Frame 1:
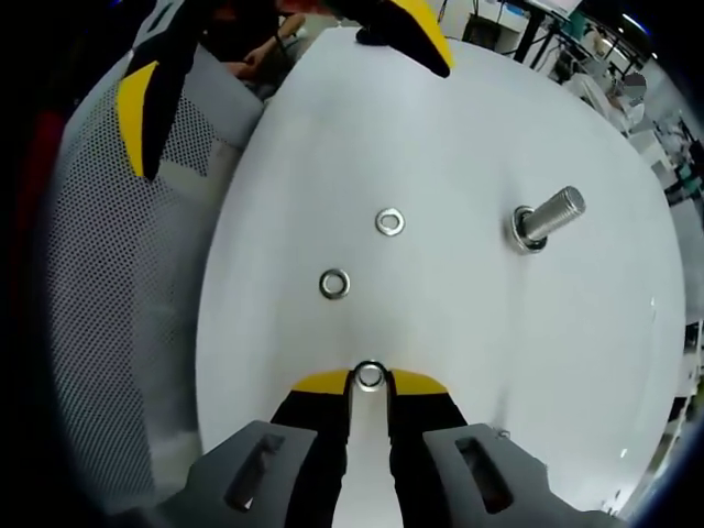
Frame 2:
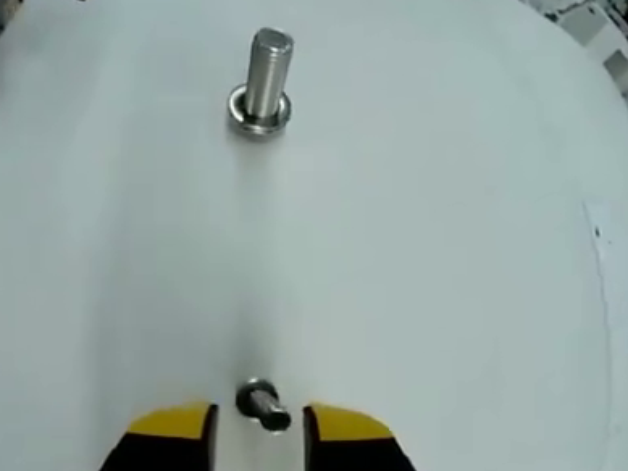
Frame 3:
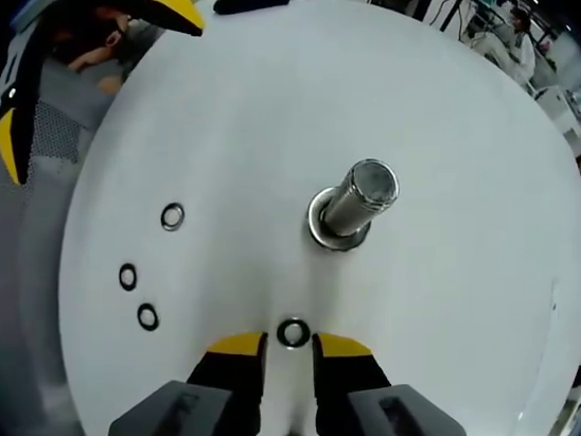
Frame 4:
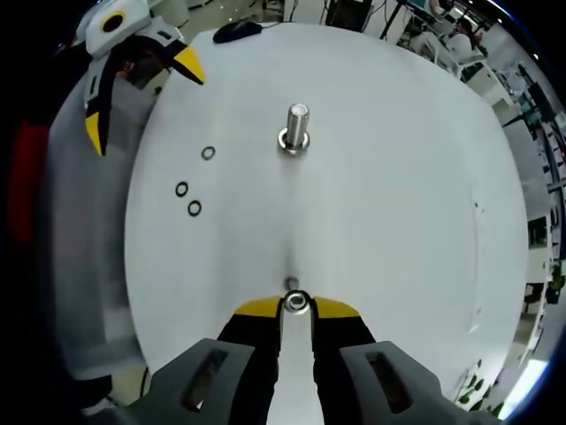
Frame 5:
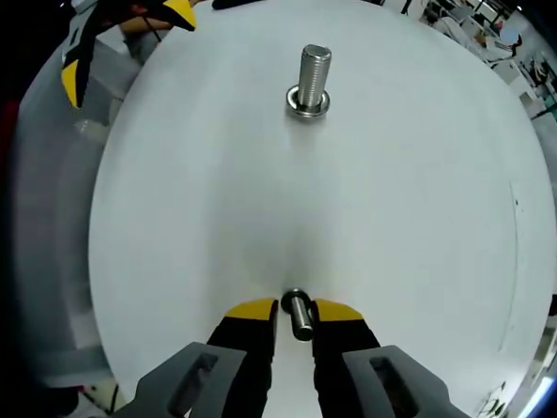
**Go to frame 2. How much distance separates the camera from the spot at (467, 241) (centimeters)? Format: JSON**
{"estimate_cm": 21.6}

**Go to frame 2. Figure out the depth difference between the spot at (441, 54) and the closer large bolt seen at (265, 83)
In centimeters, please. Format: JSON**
{"estimate_cm": 12.7}

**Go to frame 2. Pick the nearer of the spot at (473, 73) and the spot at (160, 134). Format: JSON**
{"estimate": "spot at (160, 134)"}

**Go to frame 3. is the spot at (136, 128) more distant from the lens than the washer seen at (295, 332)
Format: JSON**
{"estimate": true}

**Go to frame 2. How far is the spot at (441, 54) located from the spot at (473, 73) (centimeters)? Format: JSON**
{"estimate_cm": 3.9}

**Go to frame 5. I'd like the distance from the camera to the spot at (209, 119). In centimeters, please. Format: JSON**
{"estimate_cm": 16.1}

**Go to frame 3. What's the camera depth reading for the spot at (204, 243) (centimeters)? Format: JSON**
{"estimate_cm": 13.1}

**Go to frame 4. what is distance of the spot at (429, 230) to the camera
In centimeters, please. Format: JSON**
{"estimate_cm": 20.9}

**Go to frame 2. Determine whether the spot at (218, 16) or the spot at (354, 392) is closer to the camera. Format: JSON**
{"estimate": "spot at (354, 392)"}

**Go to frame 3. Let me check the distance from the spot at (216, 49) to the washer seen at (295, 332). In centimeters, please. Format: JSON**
{"estimate_cm": 27.1}

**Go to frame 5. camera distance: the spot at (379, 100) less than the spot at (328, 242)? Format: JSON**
{"estimate": false}

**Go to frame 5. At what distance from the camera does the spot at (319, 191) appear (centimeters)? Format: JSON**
{"estimate_cm": 14.6}

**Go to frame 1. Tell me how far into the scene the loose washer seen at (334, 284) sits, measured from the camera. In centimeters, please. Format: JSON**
{"estimate_cm": 14.4}

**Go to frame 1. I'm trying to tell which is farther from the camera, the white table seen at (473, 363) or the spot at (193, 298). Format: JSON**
{"estimate": "spot at (193, 298)"}

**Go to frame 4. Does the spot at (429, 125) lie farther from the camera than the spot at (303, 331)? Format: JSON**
{"estimate": true}

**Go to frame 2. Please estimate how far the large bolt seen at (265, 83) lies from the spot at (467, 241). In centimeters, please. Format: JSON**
{"estimate_cm": 15.9}

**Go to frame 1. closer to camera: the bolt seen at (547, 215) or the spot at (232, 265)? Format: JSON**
{"estimate": "bolt seen at (547, 215)"}

